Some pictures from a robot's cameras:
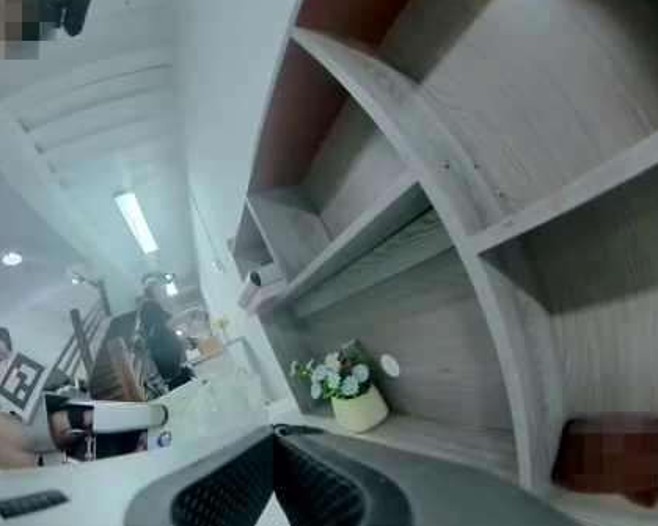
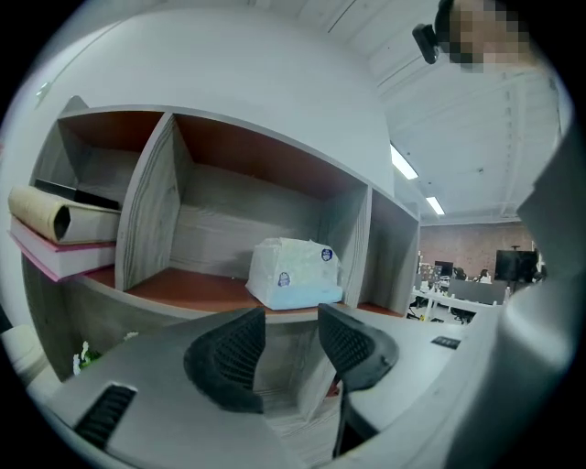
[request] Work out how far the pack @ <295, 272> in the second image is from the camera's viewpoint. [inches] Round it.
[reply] 7 inches
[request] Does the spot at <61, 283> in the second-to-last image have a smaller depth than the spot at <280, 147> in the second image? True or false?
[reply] False
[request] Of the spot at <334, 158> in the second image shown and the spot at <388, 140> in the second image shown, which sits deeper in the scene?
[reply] The spot at <388, 140> in the second image shown
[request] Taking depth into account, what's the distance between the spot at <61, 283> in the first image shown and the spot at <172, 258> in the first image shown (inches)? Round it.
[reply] 63 inches
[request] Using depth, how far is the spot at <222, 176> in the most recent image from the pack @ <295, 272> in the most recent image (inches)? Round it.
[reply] 9 inches
